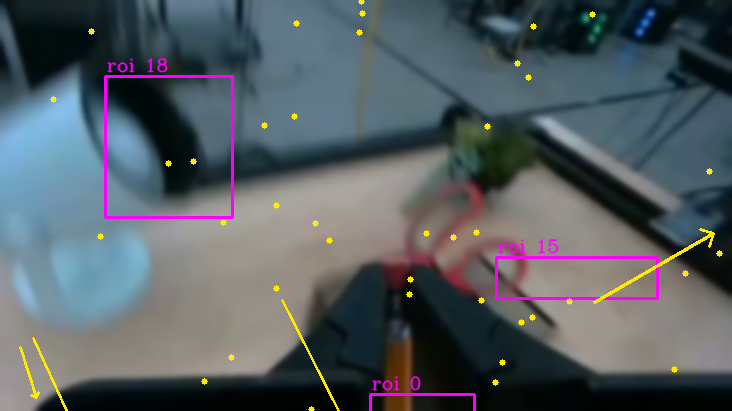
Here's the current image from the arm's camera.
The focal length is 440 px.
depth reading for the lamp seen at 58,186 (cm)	26.5
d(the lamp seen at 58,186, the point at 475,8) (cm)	476.6
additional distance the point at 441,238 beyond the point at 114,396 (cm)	49.8
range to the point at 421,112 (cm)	282.3
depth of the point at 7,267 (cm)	37.1
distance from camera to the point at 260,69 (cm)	279.6
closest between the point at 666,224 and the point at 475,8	point at 666,224
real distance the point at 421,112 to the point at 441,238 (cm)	239.1
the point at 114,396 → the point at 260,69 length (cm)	297.2
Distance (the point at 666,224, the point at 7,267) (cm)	79.0
